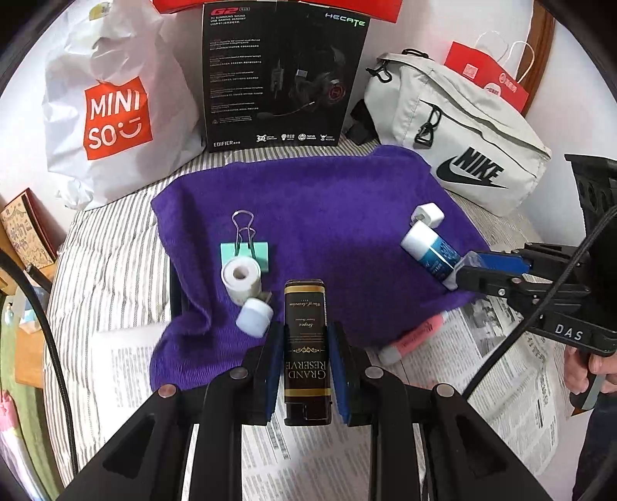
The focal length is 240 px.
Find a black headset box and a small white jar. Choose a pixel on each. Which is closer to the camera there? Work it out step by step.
Black headset box: pixel (282, 73), depth ≈ 22.8 cm
Small white jar: pixel (255, 317), depth ≈ 16.4 cm
Depths: 16.4 < 22.8
Closer: small white jar
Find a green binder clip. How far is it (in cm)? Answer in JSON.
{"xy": [245, 251], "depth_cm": 19.6}
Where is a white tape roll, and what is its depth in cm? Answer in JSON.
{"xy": [242, 278], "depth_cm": 17.4}
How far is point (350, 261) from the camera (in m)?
0.23
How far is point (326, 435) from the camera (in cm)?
14.4
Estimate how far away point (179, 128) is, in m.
0.23
